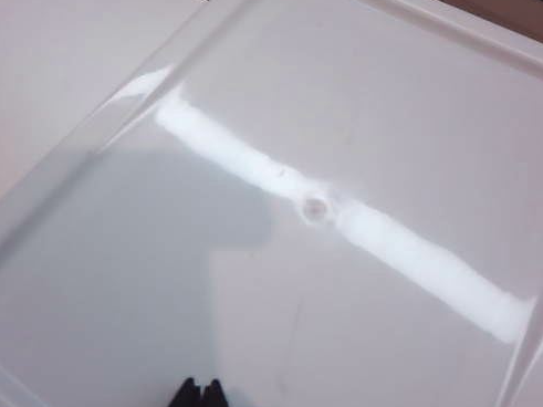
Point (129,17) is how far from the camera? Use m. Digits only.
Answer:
0.386
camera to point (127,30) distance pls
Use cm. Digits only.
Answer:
37.9
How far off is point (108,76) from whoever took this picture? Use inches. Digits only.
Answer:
14.1
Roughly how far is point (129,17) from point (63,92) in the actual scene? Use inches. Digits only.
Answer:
3.3
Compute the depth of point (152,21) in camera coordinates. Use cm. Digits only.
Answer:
38.4
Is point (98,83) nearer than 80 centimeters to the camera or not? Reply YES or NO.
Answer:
YES
